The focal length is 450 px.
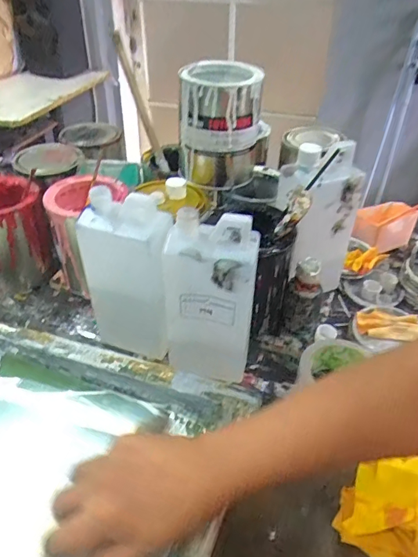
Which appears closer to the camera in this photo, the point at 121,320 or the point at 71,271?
the point at 121,320

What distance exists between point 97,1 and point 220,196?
5.215 feet

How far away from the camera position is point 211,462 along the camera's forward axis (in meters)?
0.345

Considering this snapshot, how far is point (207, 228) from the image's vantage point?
1.523ft

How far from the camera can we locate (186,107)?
0.560 meters

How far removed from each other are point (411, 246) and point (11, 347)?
65.9 centimetres

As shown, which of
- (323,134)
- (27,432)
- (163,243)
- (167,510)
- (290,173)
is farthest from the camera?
(323,134)

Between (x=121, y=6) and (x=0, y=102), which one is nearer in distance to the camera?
(x=0, y=102)

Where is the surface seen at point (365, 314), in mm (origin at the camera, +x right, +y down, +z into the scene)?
(222, 51, 633)

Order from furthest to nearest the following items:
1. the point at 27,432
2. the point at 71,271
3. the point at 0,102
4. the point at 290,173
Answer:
the point at 0,102 > the point at 71,271 > the point at 290,173 > the point at 27,432

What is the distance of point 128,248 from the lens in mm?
472

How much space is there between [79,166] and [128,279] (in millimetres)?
282

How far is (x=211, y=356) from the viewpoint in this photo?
0.533 meters

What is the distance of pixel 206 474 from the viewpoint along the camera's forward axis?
1.121ft

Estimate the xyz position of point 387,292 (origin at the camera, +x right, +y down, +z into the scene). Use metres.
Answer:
(0.270, 0.021, 0.675)

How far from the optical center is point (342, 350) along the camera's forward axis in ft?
1.805

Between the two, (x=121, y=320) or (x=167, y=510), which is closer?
(x=167, y=510)

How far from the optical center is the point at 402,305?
0.665 m

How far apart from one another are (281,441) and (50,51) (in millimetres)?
1916

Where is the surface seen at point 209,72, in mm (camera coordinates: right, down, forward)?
(0, -280, 607)

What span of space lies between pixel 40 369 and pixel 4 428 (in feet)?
0.247

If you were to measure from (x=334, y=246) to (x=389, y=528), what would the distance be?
0.342m

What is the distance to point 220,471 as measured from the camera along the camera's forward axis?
0.341 m
